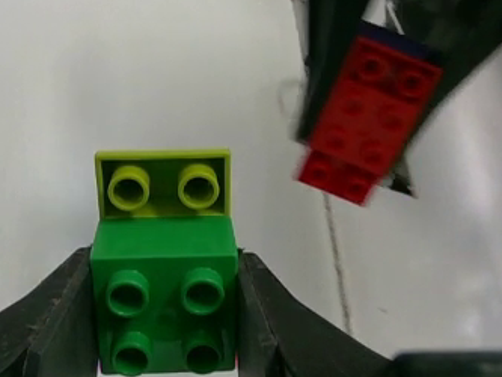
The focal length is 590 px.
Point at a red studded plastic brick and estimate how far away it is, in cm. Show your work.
Position in the image: (382, 89)
Opposite edges: (350, 163), (399, 53)
Span in pixels = √((399 − 350)² + (163 − 53)²) = 120 px
Real span ≈ 4.6 cm
Depth = focal length × real span / span in pixels = 590 × 4.6 / 120 = 22.6 cm
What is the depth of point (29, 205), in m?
0.349
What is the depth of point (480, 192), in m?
0.680
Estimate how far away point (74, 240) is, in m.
0.357
